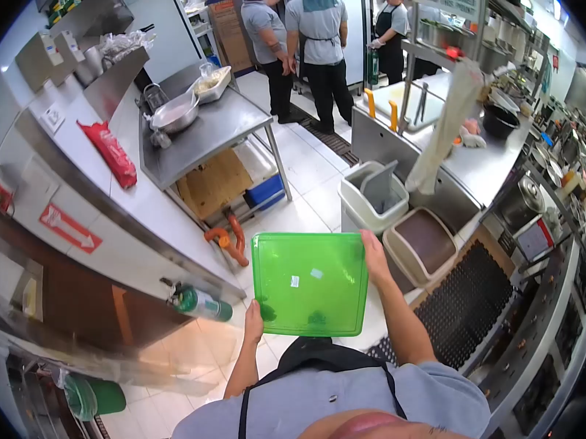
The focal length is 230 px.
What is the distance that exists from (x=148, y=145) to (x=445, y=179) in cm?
164.5

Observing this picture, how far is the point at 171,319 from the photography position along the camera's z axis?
1455 millimetres

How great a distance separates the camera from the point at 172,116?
3.700ft

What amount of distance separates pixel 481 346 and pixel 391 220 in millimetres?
1198

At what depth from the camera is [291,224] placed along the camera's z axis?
1.737m

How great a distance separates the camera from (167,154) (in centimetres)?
115.8

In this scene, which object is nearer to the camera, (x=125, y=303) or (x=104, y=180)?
(x=104, y=180)

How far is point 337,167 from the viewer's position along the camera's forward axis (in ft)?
6.080

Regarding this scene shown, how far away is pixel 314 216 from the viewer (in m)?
1.737

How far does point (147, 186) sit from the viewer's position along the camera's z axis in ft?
2.755

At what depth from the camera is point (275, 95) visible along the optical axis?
6.810ft

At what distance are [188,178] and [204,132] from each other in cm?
68.3

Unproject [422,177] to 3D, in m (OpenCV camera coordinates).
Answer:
(0.537, -0.178, 0.812)

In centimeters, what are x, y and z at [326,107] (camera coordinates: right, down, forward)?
(32.0, -106.8, 194.5)

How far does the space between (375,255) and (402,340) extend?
20.8cm

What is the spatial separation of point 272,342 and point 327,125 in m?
1.997

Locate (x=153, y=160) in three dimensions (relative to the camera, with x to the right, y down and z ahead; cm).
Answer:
(-84.4, -36.6, 114.4)

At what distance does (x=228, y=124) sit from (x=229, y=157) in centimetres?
42.6

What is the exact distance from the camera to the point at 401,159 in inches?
36.18
